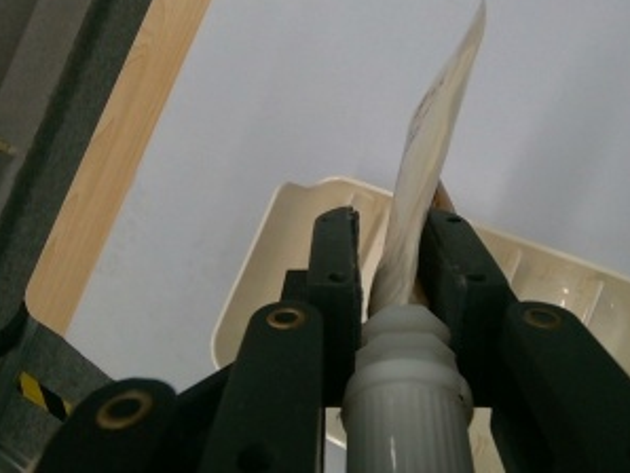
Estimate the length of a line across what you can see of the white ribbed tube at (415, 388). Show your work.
Physical span ≈ 1.9 cm
Opposite edges: (347, 388), (468, 388)
Span in the image = 468 − 347 = 121 px
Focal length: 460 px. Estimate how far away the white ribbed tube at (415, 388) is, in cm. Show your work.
Depth = focal length × physical span / span in the image = 460 × 1.9 / 121 = 7.2 cm
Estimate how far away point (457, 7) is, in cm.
35.2
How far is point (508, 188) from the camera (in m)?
0.324
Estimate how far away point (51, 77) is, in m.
1.293
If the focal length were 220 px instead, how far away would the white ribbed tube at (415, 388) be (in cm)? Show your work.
Depth = focal length × physical span / span in the image = 220 × 1.9 / 121 = 3.5 cm
